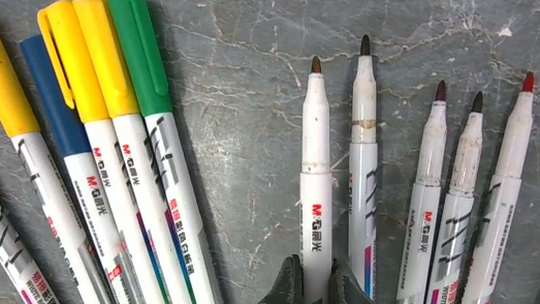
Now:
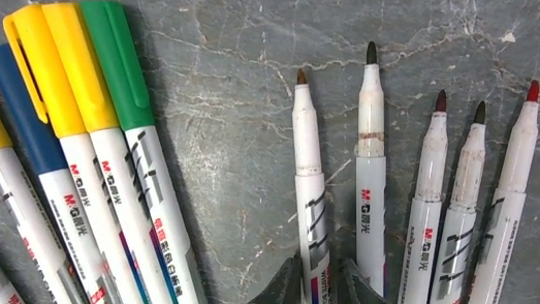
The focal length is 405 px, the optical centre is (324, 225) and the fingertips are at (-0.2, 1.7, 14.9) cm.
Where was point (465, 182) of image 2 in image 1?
[463, 168]
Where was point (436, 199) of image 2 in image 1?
[435, 183]
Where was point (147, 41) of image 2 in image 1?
[167, 34]
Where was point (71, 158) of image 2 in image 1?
[94, 142]
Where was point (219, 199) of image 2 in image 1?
[230, 182]
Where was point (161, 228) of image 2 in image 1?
[176, 208]
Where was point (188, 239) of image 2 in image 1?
[200, 220]
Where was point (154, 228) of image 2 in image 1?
[169, 208]
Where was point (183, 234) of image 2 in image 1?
[196, 215]
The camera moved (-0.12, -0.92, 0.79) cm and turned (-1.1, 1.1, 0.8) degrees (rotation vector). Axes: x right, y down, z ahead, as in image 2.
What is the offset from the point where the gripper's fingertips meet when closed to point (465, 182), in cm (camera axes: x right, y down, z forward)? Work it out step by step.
In image 1: (463, 168)
Lens distortion: small
Without the rotation = (463, 168) rotated by (1.1, -1.1, -0.8) degrees = (454, 159)
Shift in y = 159 - 182 = -23 px
Pixels from centre = 159 - 225 = -66 px
Depth = (focal length · move down - pixels from centre · move ahead) / shift = (405 · (-0.92) - (-66) · 0.79) / (-23) = (-372.6 - (-52.14)) / (-23) = -320.46 / (-23) = 13.9 cm
Right of the camera = (x - centre x) · depth / focal length = (465 - 324) · 13.9 / 405 = 4.8 cm
Down from the camera = (y - centre y) · depth / focal length = (182 - 225) · 13.9 / 405 = -1.5 cm
Offset = (right, down, depth) - fingertips = (4.8, -1.5, 13.9) - (-0.2, 1.7, 14.9) = (5.0, -3.2, -1.0) cm
Is that point where the fingertips would close? no
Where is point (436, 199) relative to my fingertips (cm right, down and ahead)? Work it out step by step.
In image 1: (435, 183)
Lens distortion: small
Without the rotation = (435, 183) rotated by (1.1, -1.1, -0.8) degrees = (426, 174)
Shift in y = 174 - 199 = -25 px
Pixels from centre = 174 - 225 = -51 px
Depth = (focal length · move down - pixels from centre · move ahead) / shift = (405 · (-0.92) - (-51) · 0.79) / (-25) = (-372.6 - (-40.29)) / (-25) = -332.31 / (-25) = 13.3 cm
Right of the camera = (x - centre x) · depth / focal length = (436 - 324) · 13.3 / 405 = 3.7 cm
Down from the camera = (y - centre y) · depth / focal length = (199 - 225) · 13.3 / 405 = -0.9 cm
Offset = (right, down, depth) - fingertips = (3.7, -0.9, 13.3) - (-0.2, 1.7, 14.9) = (3.9, -2.6, -1.6) cm
Is that point where the fingertips would close? no
